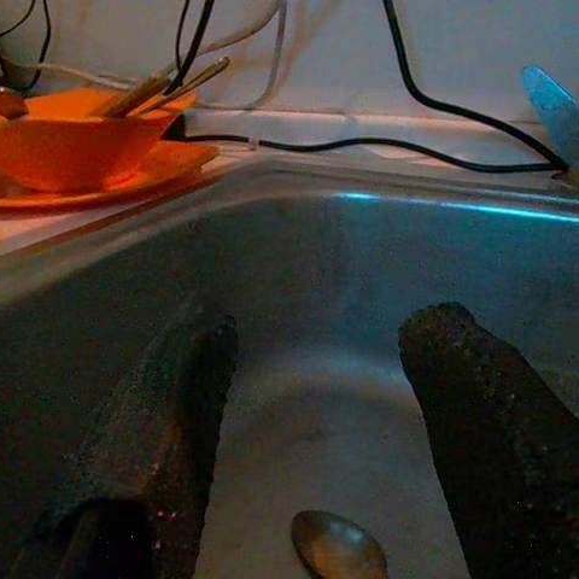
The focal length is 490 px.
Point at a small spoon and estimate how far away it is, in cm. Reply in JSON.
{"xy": [338, 544], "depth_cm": 29.6}
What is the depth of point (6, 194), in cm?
35.6
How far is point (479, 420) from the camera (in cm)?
7.3
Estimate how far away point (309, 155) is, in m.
0.455
